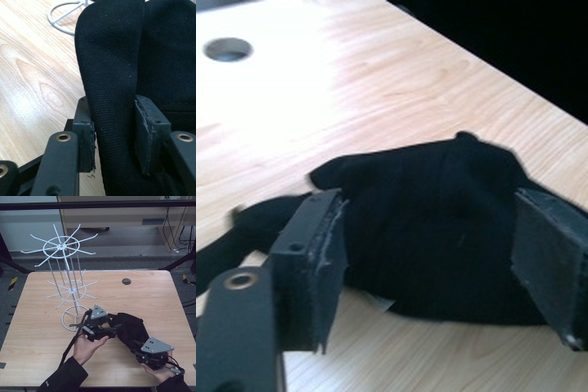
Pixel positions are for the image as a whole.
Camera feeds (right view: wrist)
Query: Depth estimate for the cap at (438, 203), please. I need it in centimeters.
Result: Seen from the camera, the cap at (438, 203) lies at a depth of 22.8 centimeters.
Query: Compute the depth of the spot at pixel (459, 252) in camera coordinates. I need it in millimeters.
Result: From where the picture was taken, the spot at pixel (459, 252) is about 227 millimeters away.
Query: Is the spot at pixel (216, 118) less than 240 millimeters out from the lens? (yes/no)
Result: No
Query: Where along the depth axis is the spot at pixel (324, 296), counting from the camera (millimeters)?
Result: The spot at pixel (324, 296) has a depth from the camera of 76 millimeters.
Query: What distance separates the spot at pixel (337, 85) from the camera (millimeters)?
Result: Measured from the camera, the spot at pixel (337, 85) is 363 millimeters away.
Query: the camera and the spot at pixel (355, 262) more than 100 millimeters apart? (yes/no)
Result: Yes
